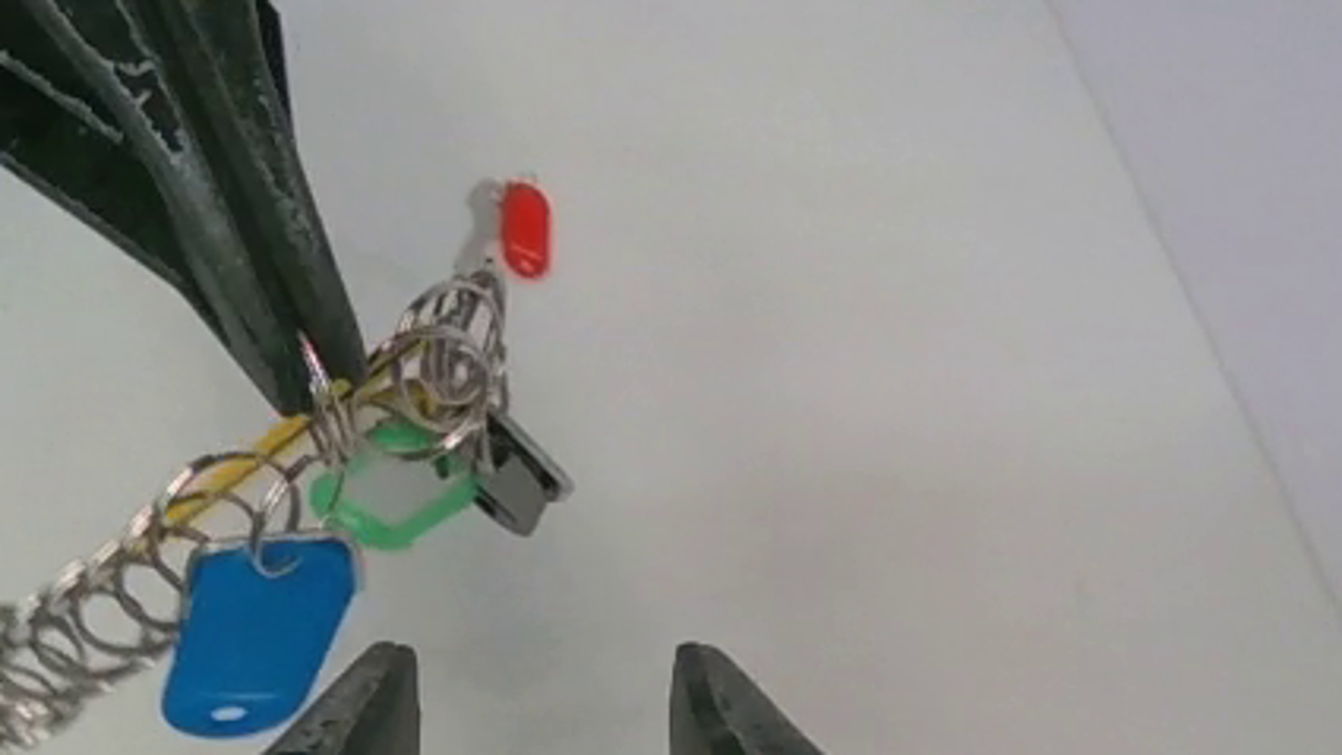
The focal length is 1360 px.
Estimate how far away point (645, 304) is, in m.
0.580
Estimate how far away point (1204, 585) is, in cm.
65.2
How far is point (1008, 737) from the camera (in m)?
0.555
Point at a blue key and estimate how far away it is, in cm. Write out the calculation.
Pixel: (273, 595)
Edges: (183, 617), (328, 649)
Size in pixels = sqrt((328 - 183)**2 + (649 - 617)**2) = 148 px
Physical size ~ 2.0 cm
Depth = focal length * physical size / size in pixels = 1360 * 2.0 / 148 = 18.4 cm
